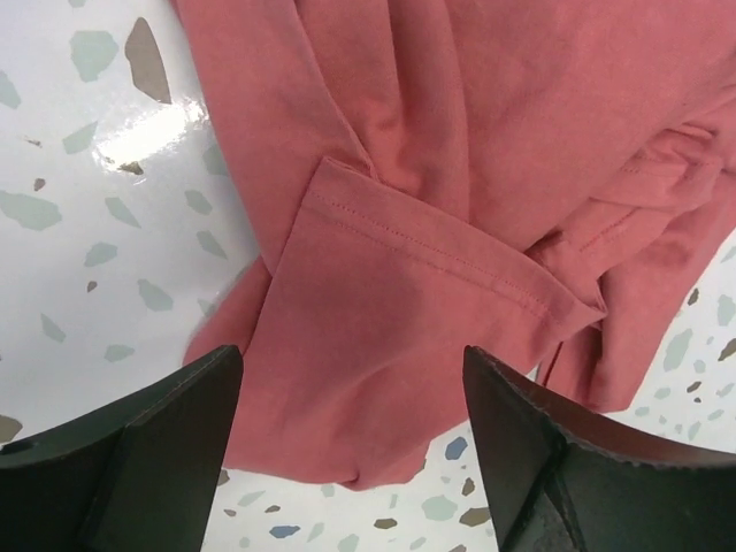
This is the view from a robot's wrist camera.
Tell me how far into the scene the spot at 221,369 sits, measured from the camera. No need to be exact. 126 mm
Measure how far the spot at 243,454 and the spot at 427,312 are from each other. No need to be exact. 108 mm
Is the spot at 467,90 or is the spot at 427,312 the farther one from the camera? the spot at 427,312
distance camera the spot at 466,101
No need to be exact. 158 mm
Find the distance between the spot at 243,454 and the camera. No need to be exact. 204 mm
